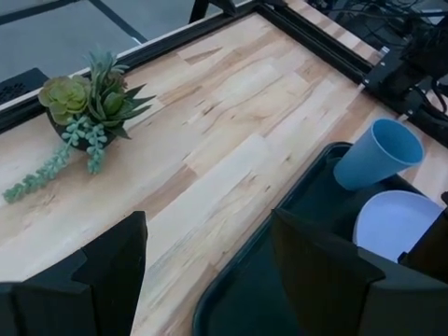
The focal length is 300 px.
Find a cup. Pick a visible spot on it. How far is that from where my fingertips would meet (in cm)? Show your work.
Where the fingertips would meet: at (208, 224), depth ≈ 11.0 cm
Cup: at (365, 162), depth ≈ 44.7 cm
Forward = object depth − fingertip depth = 44.7 − 11.0 = 33.7 cm
Right of the fingertips ≈ 26.6 cm
Down from the fingertips ≈ -3.2 cm
Total distance = √(forward² + right² + down²) = √(33.7² + 26.6² + (-3.2)²) = 43.1 cm
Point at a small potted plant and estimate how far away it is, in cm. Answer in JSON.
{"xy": [91, 105], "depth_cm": 36.2}
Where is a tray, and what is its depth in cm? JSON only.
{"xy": [243, 308], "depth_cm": 36.2}
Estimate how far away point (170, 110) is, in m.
0.51
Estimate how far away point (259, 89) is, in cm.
58.9
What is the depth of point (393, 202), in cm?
47.9
